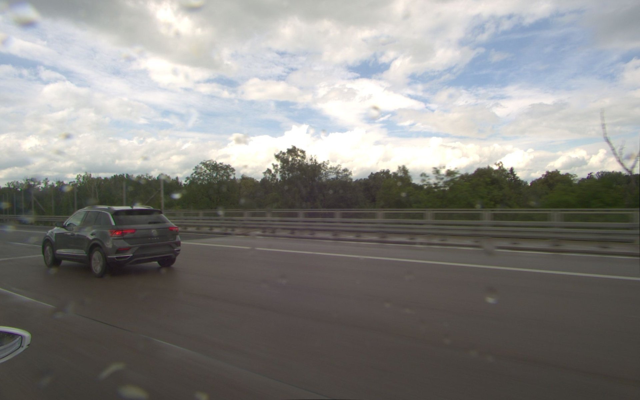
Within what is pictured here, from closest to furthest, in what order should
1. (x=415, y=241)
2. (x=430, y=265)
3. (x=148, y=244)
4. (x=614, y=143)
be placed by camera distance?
(x=148, y=244), (x=430, y=265), (x=415, y=241), (x=614, y=143)

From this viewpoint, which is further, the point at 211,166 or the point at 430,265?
the point at 211,166

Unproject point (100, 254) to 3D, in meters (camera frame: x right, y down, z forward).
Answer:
(-4.80, 1.01, 7.13)

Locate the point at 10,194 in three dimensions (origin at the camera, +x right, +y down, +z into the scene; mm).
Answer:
(-51361, -1901, 54145)

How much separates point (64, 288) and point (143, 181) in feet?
86.9

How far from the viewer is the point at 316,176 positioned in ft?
202

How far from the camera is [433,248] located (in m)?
12.1

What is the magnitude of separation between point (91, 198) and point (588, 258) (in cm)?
4091

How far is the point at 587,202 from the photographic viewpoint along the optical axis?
97.7ft

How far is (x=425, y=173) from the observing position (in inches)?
1647

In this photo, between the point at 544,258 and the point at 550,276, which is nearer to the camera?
the point at 550,276

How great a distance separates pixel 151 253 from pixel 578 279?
8.84m

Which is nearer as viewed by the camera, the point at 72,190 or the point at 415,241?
the point at 415,241

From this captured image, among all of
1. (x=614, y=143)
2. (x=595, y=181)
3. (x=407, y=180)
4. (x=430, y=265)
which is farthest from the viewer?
(x=407, y=180)

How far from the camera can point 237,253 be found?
11.0 m

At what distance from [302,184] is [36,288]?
5299cm

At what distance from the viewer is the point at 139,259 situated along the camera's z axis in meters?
6.31

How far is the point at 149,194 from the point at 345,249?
935 inches

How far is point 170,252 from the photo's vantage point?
6.60 m

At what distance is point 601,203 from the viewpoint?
2754cm

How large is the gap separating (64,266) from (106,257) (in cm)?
238

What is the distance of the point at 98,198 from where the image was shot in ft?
112

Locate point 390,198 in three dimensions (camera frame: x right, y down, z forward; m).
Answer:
(11.82, -1.28, 55.38)
